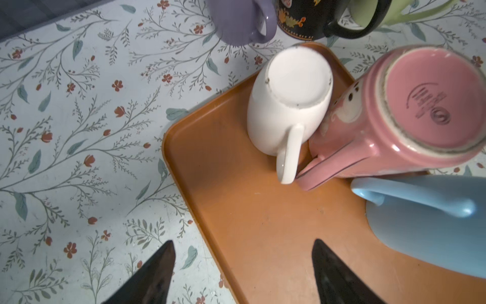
Sliding the orange tray @ (237, 210) over to the white mug @ (286, 105) would move it in the image in this vertical direction: up.
Camera depth of the white mug @ (286, 105) relative to the orange tray @ (237, 210): closer.
The gripper is, relative to the white mug @ (286, 105) in this image, on the left.
